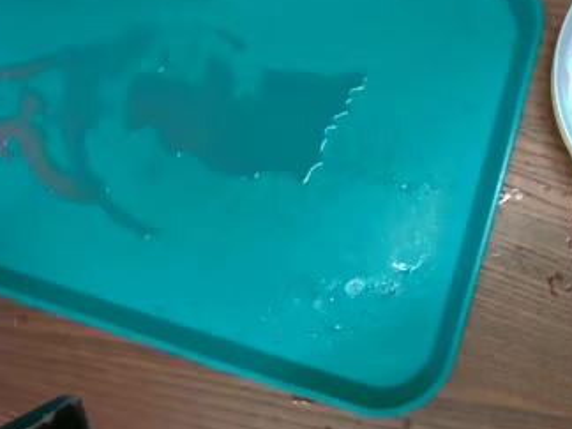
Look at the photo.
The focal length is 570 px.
(1) Now determine: point (39, 73) or point (548, 138), which is farther from the camera? Tell me briefly.
Solution: Point (39, 73) is further away.
(2) Now determine: point (375, 48) or point (45, 85), which is farther from the camera? Tell me briefly.
Solution: Point (45, 85) is further away.
(3) what's the real distance point (45, 85) to point (375, 48)
Tell me briefly.
Solution: Looks like 244 mm.
(4) From this vantage point, how far off is point (288, 270)? Tell me briefly.
Solution: That's 381 mm.
